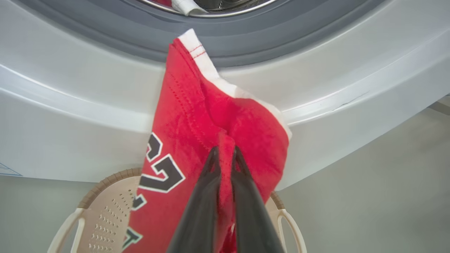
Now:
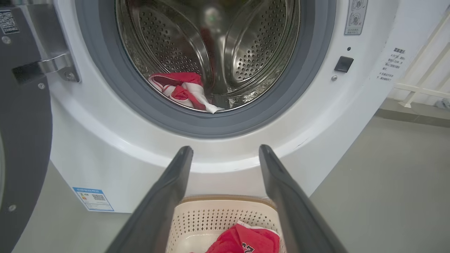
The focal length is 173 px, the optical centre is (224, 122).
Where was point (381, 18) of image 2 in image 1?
out of view
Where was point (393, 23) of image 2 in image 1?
out of view
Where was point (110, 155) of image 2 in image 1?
out of view
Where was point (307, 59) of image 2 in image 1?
out of view
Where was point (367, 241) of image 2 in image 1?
[339, 223]
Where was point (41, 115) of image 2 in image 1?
out of view
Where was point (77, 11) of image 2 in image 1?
out of view
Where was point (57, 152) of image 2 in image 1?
out of view
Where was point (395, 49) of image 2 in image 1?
out of view
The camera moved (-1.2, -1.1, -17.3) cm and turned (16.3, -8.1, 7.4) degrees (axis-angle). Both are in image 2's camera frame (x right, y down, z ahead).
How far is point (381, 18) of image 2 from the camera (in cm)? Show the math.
Match in image 1: out of view, so can't triangulate
Depth by eye: about 21.4 cm
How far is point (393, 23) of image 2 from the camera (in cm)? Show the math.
Match in image 1: out of view, so can't triangulate
Depth by eye: about 20.9 cm
